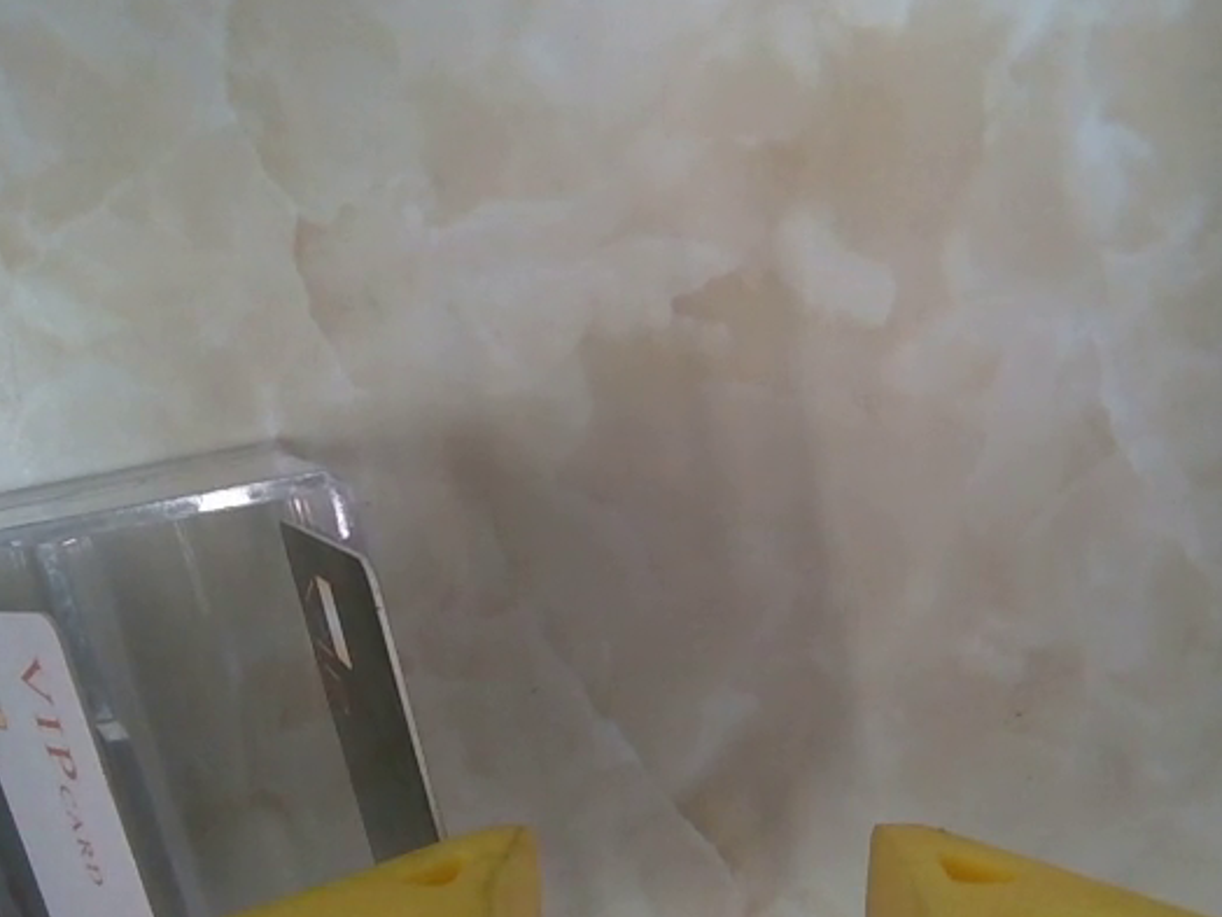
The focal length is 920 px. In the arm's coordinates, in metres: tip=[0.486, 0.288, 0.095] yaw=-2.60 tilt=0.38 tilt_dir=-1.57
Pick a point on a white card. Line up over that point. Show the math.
White card: pixel (24, 694)
Going straight down, the gripper lands at: (614, 658)
Gap right in the image ≈ -0.077 m
Gap up in the image ≈ 0.014 m (as if seen from straight overhead; perspective puts the point's pixel below the landing spot)
Image right, in the arm's axes = (cos(yaw), sin(yaw)) = (cos(-2.60), sin(-2.60)) = (-0.857, -0.516)
Image up, in the arm's axes = (-sin(yaw), cos(yaw)) = (0.516, -0.857)
Move = gap right × image right + gap up × image up = -0.077 × (-0.857, -0.516) + 0.014 × (0.516, -0.857) = (0.073, 0.028) m
Target = tip + move = (0.486, 0.288) + (0.073, 0.028) = (0.559, 0.316) m
Distance to move = √(0.073² + 0.028²) = 0.078 m
Lined up already (within 0.02 m)? 0.078 ≥ 0.02, so no
